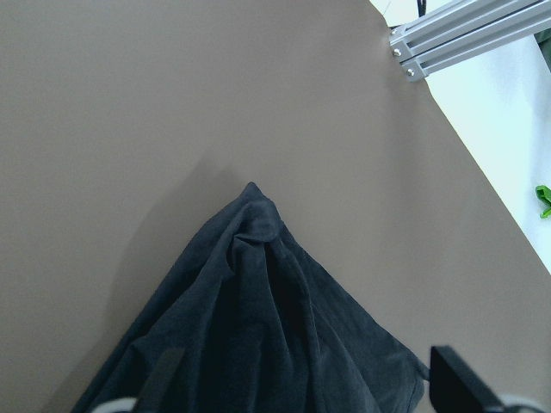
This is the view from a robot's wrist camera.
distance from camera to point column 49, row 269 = 10 in
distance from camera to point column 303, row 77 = 17 in
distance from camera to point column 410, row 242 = 20 in
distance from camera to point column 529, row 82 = 43 in
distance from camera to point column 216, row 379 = 11 in
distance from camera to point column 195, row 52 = 13 in
